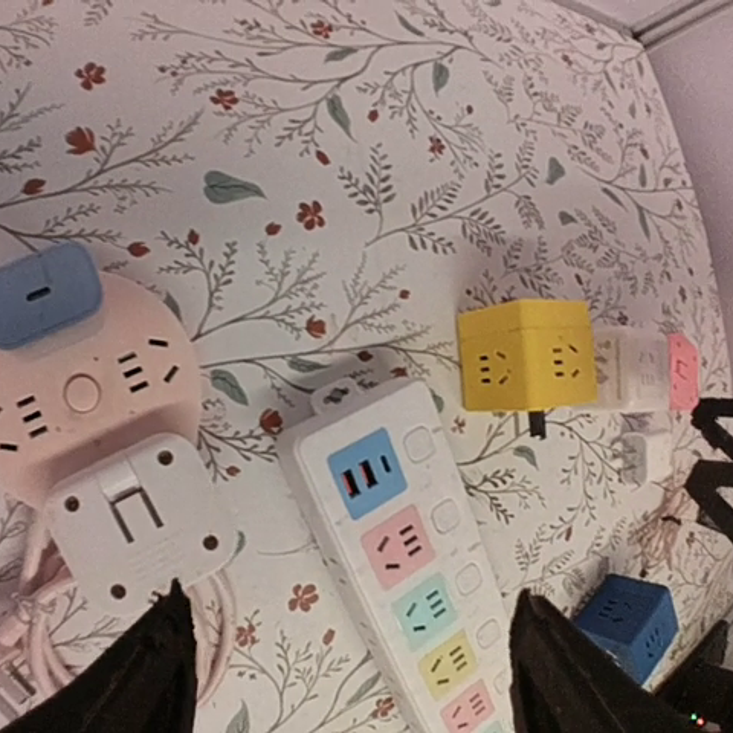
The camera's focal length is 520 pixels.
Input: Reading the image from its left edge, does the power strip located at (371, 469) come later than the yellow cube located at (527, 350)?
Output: no
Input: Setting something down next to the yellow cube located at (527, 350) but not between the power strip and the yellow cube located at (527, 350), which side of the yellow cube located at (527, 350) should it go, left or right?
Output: right
